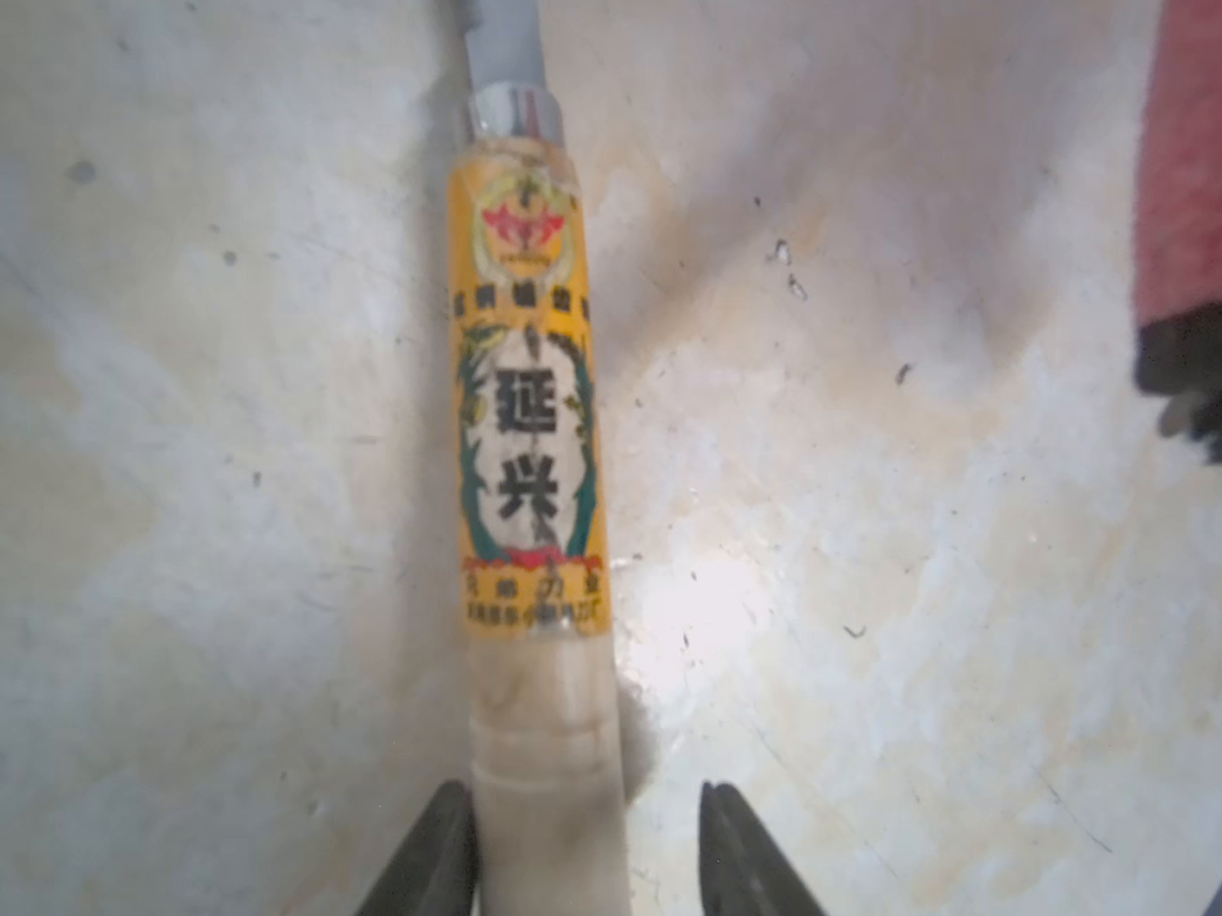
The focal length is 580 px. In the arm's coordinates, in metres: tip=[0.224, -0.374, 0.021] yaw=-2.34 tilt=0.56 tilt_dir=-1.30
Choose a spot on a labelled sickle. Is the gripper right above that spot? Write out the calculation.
Labelled sickle: at (531, 421)
Where the gripper would land: (572, 803)
Error right in the picture ≈ -0.009 m
Error up in the picture ≈ 0.057 m
Picture right, in the arm's axes = (cos(yaw), sin(yaw)) = (cos(-2.34), sin(-2.34)) = (-0.696, -0.718)
Picture up, in the arm's axes = (-sin(yaw), cos(yaw)) = (0.718, -0.696)
Move = error right * picture right + error up * picture up = -0.009 * (-0.696, -0.718) + 0.057 * (0.718, -0.696) = (0.047, -0.033) m
Target = tip + move = (0.224, -0.374) + (0.047, -0.033) = (0.271, -0.407) m
Length of the move = sqrt(0.047^2 + (-0.033)^2) = 0.057 m
Lined up (within 0.02 m)? 0.057 >= 0.02, so no
